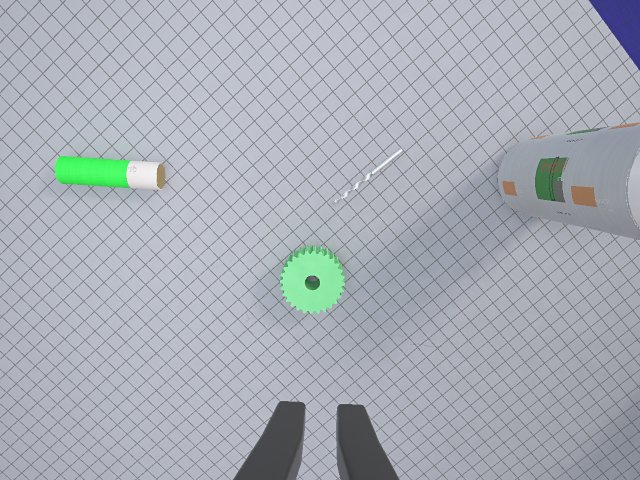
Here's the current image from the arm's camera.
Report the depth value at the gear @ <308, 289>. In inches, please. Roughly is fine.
approx. 11 inches
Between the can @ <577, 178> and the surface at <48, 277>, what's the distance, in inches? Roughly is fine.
approx. 13 inches
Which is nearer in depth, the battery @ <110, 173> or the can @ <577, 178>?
the can
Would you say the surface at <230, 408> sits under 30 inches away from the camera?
yep
